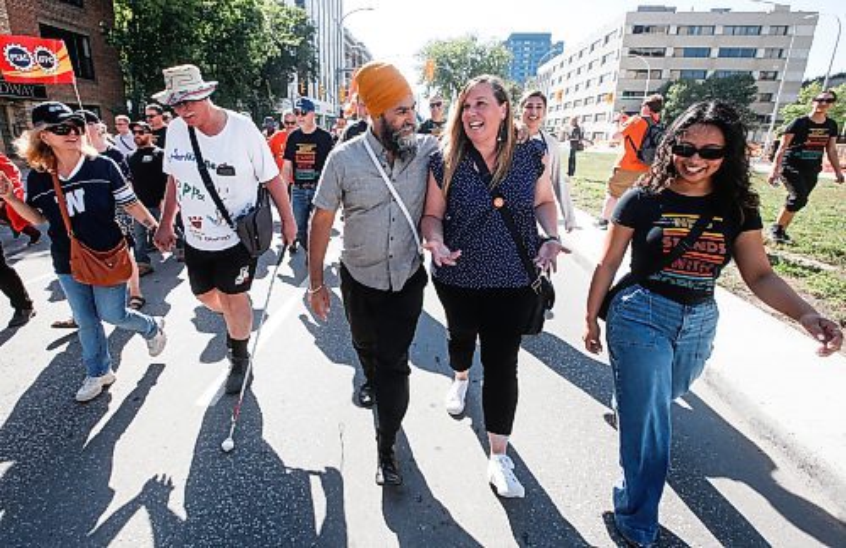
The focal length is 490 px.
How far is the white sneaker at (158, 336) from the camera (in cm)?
389.6
